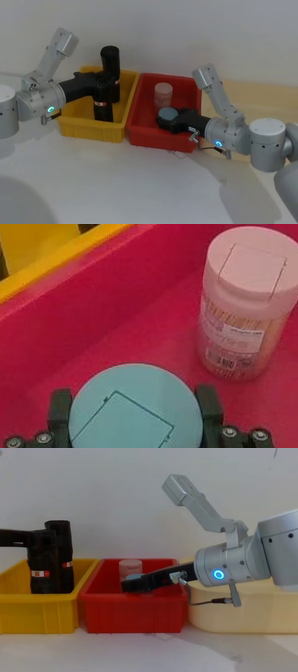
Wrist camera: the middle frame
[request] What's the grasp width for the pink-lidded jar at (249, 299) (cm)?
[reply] 4.5 cm
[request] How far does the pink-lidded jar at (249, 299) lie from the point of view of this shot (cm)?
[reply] 20.0 cm
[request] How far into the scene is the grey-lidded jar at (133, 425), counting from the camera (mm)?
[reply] 144 mm
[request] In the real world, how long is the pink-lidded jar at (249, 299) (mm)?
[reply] 87 mm
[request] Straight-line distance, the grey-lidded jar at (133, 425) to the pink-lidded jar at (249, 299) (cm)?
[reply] 9.1 cm
